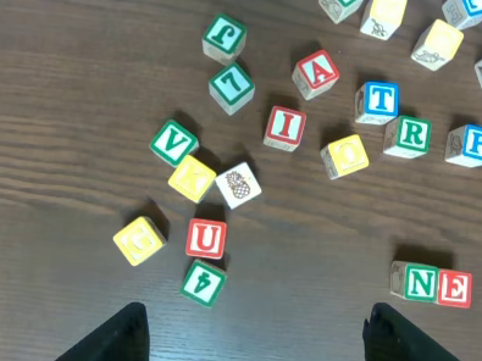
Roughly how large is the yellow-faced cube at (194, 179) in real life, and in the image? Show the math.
Real size ≈ 3.0 cm
Opposite edges: (177, 168), (207, 189)
Apparent size = √((207 - 177)² + (189 - 168)²) = 37 px
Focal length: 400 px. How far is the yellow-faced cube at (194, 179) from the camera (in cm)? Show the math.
Depth = focal length × real size / apparent size = 400 × 3.0 / 37 = 32.4 cm
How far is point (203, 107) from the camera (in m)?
0.37
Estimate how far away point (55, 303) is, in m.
0.34
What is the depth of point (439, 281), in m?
0.34
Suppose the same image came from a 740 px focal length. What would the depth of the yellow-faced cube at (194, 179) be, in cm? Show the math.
Depth = focal length × real size / apparent size = 740 × 3.0 / 37 = 60.0 cm
